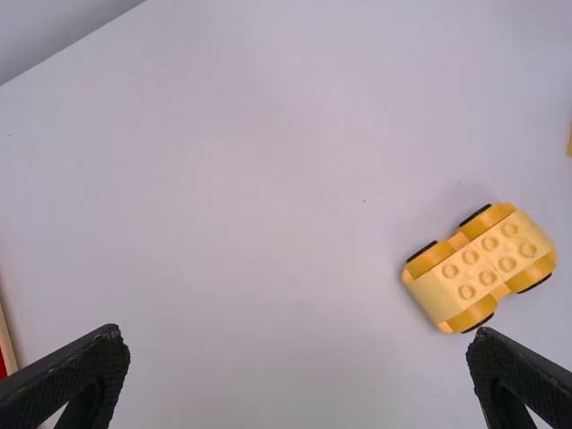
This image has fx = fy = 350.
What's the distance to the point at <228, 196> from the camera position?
Approximately 30.3 cm
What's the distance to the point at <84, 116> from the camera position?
Approximately 35.4 cm
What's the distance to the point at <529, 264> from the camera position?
Approximately 21.6 cm
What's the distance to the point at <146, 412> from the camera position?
Approximately 26.5 cm
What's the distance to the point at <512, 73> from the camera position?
Approximately 29.2 cm
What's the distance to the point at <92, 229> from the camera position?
Approximately 31.6 cm
